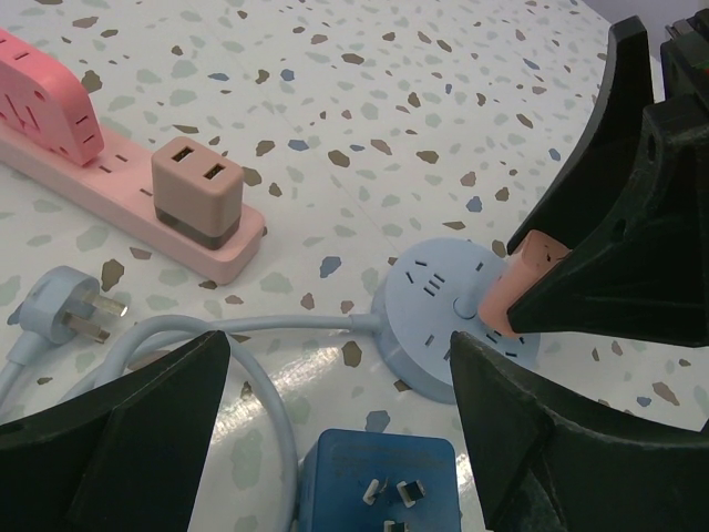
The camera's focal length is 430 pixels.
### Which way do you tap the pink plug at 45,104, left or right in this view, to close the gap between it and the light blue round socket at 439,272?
right

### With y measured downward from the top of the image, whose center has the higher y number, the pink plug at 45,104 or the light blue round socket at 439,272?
the light blue round socket

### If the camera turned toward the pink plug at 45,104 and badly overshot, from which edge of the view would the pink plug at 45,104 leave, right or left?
right

